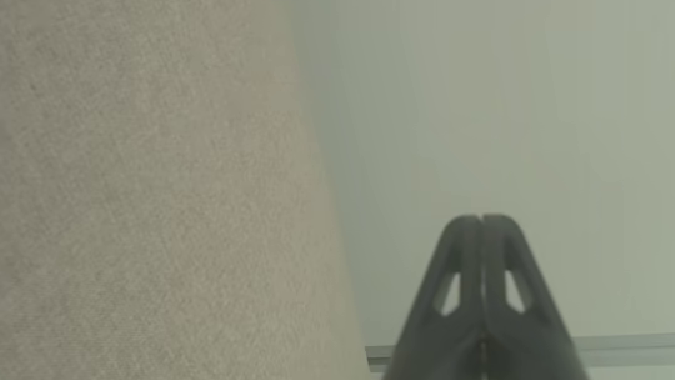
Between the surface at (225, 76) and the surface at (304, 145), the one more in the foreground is the surface at (225, 76).
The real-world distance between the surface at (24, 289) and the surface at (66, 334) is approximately 2.2 centimeters.
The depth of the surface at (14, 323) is 18.8 centimeters.
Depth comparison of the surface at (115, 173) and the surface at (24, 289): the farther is the surface at (115, 173).
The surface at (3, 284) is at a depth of 18.4 centimeters.
